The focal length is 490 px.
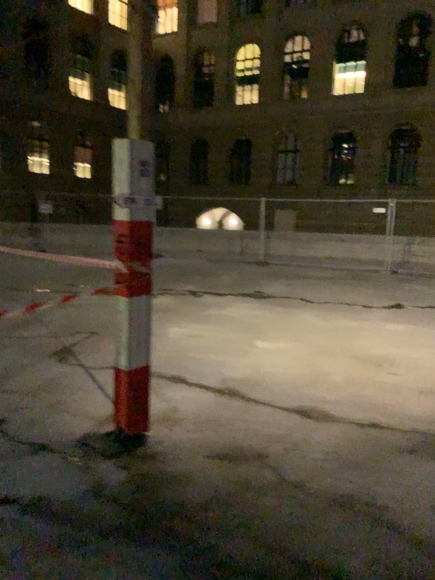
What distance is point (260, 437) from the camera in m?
3.48

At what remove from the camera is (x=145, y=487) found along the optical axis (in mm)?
2787

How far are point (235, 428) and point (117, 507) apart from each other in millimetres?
1236

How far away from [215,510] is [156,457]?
670mm

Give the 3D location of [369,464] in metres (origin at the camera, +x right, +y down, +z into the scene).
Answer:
(0.98, 1.16, 3.12)

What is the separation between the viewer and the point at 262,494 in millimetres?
2740

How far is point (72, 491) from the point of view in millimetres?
2723

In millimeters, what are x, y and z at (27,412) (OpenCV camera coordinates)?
(-1493, 1014, 3826)

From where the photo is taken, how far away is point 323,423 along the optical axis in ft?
12.3

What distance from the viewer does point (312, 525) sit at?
245 centimetres

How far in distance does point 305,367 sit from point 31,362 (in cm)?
279

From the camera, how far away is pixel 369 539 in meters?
2.36

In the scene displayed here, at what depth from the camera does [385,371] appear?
15.6 ft

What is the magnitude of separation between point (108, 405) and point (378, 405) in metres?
2.22

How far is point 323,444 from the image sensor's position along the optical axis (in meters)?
3.40

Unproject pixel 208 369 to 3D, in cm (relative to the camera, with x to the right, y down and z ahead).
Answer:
(-8, 86, 487)

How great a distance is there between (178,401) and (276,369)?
1185 mm
